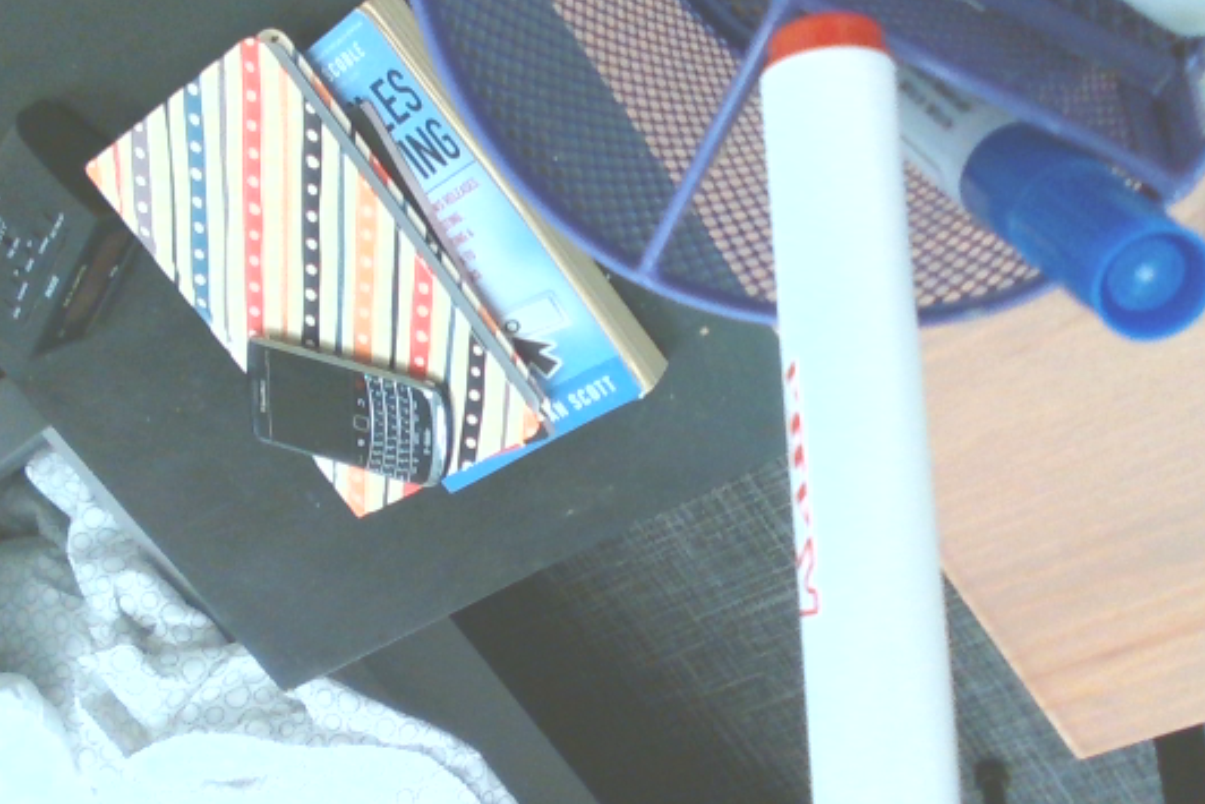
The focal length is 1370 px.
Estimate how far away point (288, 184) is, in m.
0.62
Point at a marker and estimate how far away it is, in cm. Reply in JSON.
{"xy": [1140, 268], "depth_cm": 13.9}
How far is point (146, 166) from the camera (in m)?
0.64
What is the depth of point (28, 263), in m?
0.70
